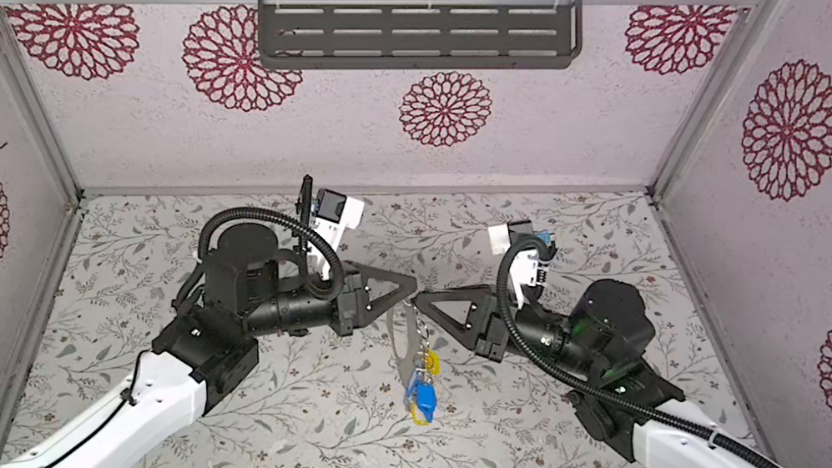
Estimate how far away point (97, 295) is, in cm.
107.9
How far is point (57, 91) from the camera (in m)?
1.103
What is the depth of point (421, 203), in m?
1.226
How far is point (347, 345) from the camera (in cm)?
102.0
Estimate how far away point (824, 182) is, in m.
0.887
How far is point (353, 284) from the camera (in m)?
0.617
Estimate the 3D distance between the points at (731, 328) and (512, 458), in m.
0.503
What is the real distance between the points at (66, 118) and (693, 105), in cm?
114.1
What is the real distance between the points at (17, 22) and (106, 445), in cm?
80.8
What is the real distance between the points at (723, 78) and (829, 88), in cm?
20.8
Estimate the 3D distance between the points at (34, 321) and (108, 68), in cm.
46.2
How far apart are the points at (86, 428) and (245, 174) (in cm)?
82.6
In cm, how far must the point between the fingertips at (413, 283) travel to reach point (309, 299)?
12.6
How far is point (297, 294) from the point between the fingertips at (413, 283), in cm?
13.6
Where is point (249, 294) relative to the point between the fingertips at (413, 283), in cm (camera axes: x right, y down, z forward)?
-16.6, 0.6, -10.2
